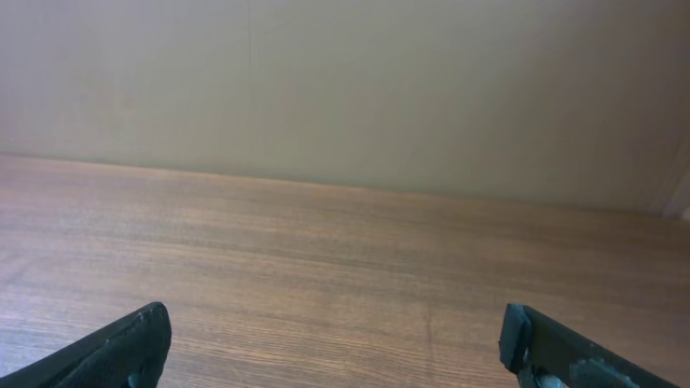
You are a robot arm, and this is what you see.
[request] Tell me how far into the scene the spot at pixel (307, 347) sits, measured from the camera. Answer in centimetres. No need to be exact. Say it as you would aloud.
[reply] Thirty-one centimetres.
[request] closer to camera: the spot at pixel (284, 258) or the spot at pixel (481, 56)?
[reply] The spot at pixel (284, 258).
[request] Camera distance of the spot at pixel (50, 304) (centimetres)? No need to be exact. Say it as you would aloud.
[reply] Thirty-four centimetres.
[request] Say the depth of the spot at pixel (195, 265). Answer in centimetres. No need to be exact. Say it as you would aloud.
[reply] Forty-one centimetres.
